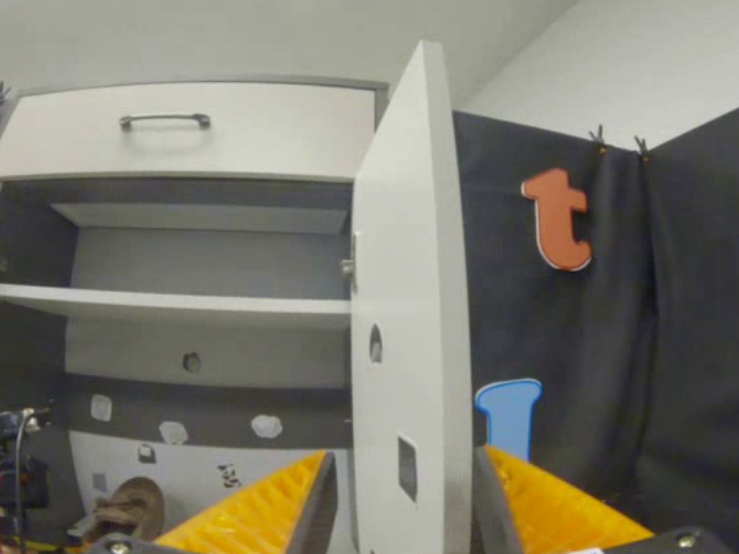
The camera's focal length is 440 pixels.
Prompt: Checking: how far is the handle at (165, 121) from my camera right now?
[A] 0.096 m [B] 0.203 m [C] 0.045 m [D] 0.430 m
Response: D

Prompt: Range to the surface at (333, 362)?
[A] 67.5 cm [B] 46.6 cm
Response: A

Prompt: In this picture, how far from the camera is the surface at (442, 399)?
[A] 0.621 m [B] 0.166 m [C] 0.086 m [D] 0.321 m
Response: B

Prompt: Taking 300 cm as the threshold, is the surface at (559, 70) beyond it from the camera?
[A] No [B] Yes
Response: A

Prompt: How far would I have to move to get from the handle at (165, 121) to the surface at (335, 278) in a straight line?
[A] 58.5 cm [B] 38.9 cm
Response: B

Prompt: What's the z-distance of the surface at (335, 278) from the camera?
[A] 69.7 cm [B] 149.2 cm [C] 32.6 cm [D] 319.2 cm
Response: A

